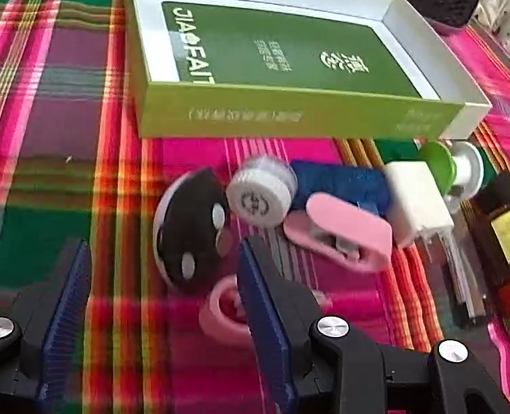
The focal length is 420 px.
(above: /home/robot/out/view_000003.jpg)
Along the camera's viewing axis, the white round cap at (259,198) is 0.169 meters out.
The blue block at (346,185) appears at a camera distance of 0.195 meters.
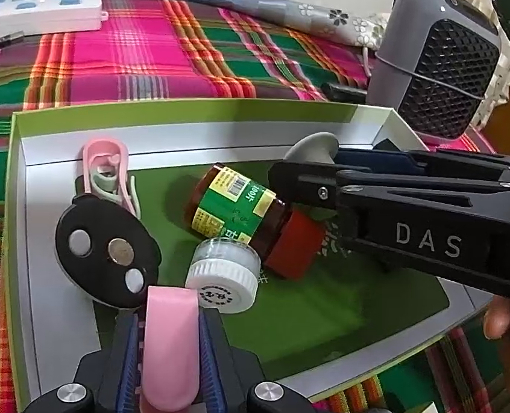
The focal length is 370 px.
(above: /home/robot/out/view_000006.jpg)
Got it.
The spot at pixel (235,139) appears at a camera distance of 0.212 meters.
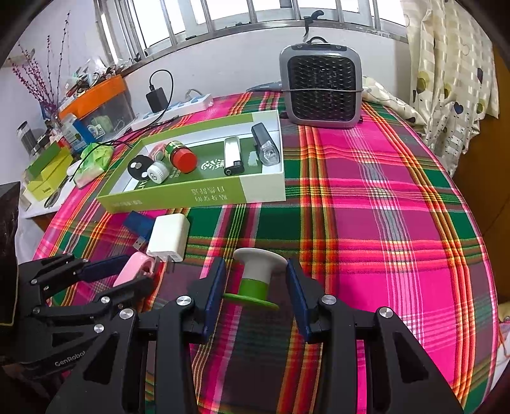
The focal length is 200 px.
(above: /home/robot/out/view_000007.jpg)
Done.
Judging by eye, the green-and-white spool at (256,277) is 0.104 meters from the camera.
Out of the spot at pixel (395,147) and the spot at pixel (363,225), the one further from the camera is the spot at pixel (395,147).
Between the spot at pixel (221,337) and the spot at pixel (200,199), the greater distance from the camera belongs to the spot at pixel (200,199).
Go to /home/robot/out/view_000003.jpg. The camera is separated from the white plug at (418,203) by 0.197 meters.
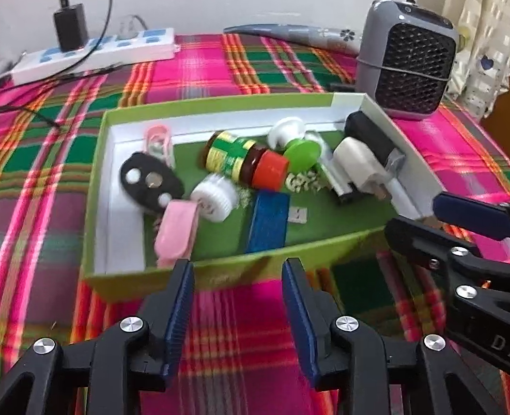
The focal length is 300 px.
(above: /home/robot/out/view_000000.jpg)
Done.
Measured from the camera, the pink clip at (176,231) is 0.159 meters away.
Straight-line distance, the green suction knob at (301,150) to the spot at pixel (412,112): 0.180 meters.
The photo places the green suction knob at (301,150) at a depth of 0.212 meters.
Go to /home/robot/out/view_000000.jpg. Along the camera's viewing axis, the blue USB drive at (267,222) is 0.182 meters out.
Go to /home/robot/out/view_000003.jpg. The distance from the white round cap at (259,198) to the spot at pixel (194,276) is 0.042 meters.
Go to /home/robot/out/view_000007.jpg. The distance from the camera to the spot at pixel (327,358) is 0.048 meters.
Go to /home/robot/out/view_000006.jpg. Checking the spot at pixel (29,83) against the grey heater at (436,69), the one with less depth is the spot at pixel (29,83).
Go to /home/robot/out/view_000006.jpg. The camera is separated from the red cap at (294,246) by 0.154 meters.
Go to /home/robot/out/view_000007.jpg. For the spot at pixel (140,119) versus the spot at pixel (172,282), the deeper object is the spot at pixel (140,119).
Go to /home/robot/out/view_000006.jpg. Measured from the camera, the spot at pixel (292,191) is 0.168 meters away.
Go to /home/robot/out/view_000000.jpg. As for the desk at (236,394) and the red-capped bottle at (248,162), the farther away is the red-capped bottle.
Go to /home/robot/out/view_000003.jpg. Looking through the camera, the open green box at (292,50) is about 0.271 meters away.
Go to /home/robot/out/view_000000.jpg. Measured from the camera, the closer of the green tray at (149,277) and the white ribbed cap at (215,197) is the green tray.
